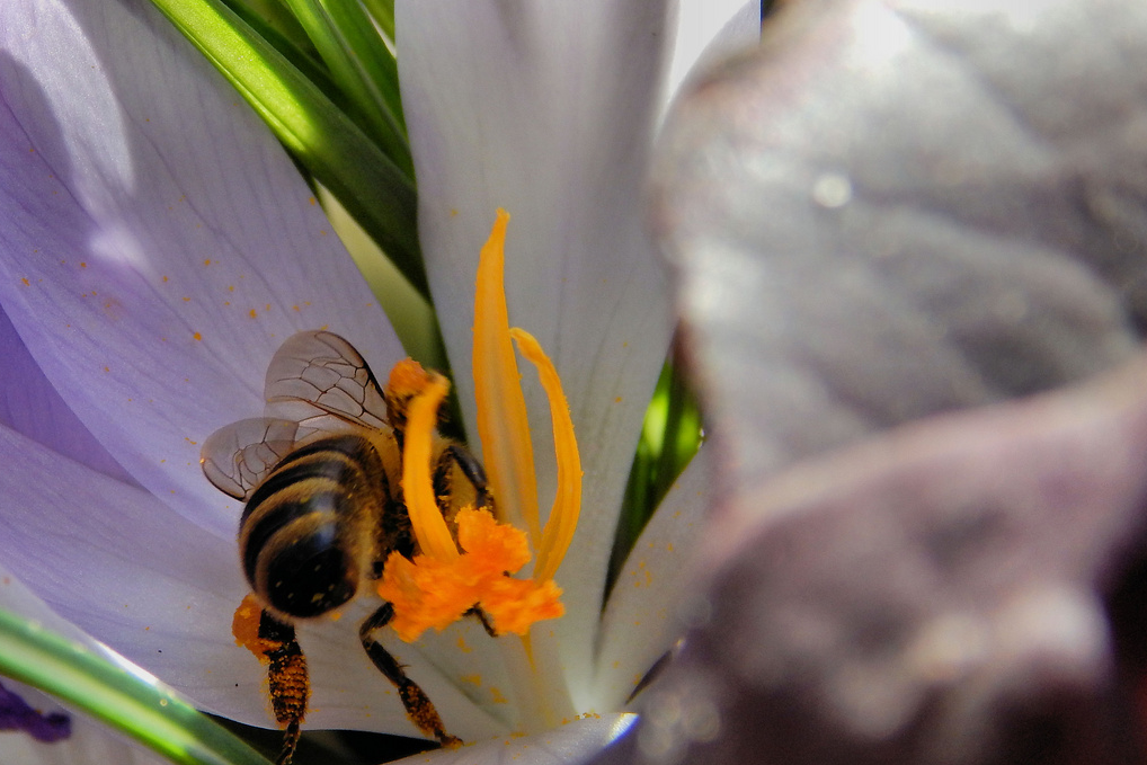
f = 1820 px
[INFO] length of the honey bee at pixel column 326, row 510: 1.5 cm
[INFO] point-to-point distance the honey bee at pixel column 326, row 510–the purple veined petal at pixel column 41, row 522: 1.0 cm
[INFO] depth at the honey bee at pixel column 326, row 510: 6.4 cm
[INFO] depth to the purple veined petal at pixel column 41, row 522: 5.9 cm
